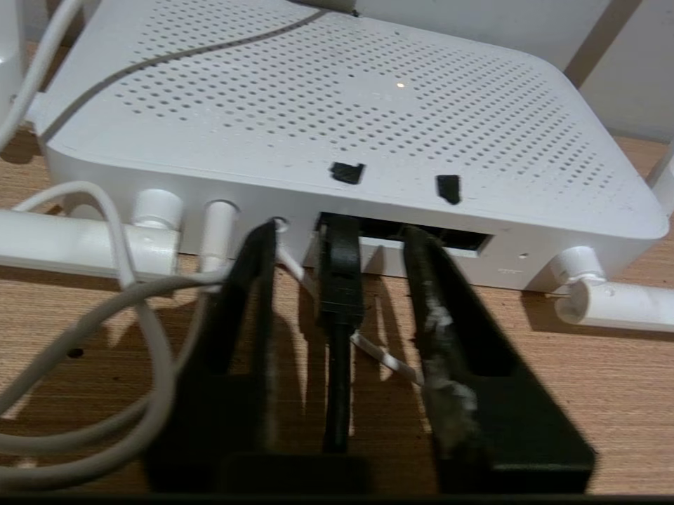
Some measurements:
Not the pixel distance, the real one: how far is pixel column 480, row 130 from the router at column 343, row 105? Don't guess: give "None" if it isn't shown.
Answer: 49mm.
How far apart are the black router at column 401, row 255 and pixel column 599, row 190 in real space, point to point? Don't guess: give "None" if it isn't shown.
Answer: None
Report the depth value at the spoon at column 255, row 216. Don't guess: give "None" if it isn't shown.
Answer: None
